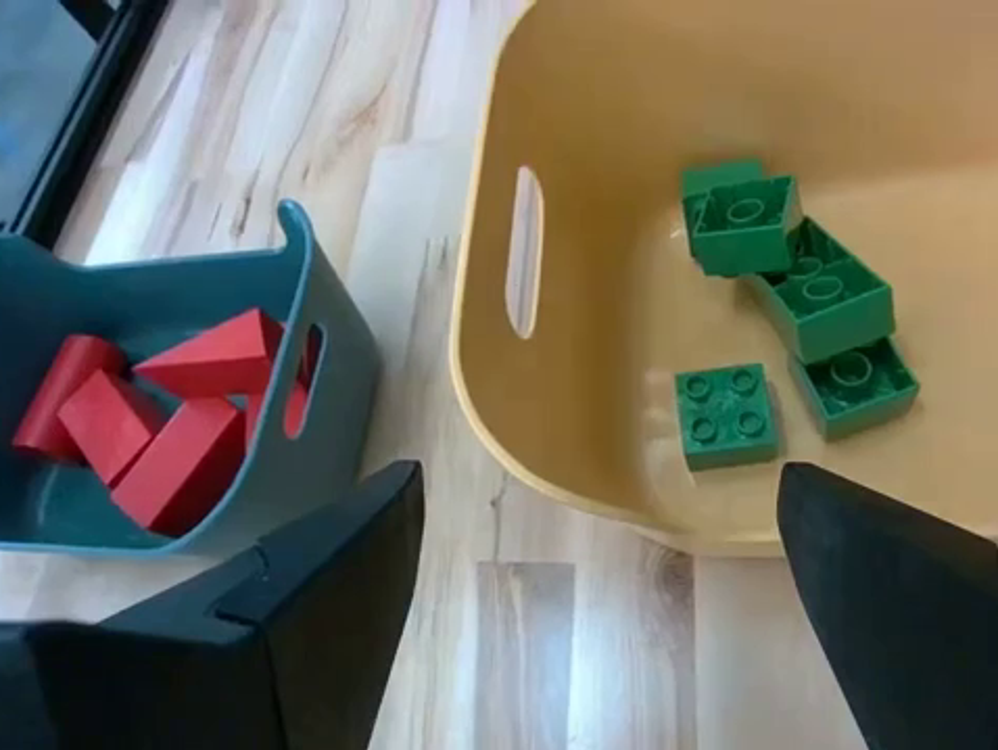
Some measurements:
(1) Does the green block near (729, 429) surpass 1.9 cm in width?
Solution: Yes.
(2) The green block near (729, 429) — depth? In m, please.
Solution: About 0.242 m.
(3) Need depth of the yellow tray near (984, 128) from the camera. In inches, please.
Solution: About 10.2 in.
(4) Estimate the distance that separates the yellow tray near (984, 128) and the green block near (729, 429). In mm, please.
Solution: About 156 mm.
